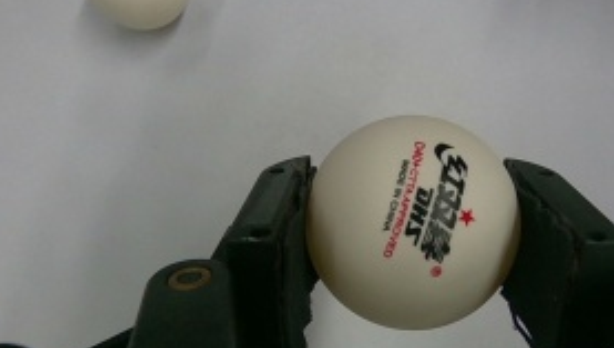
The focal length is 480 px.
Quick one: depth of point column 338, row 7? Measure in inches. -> 8.6
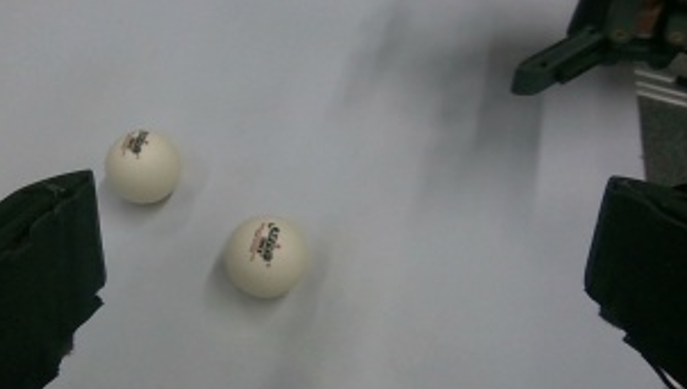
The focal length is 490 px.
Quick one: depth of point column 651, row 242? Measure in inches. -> 3.2
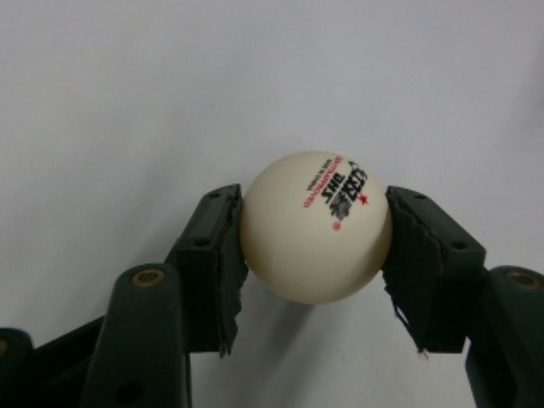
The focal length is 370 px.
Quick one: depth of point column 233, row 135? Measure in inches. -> 5.6
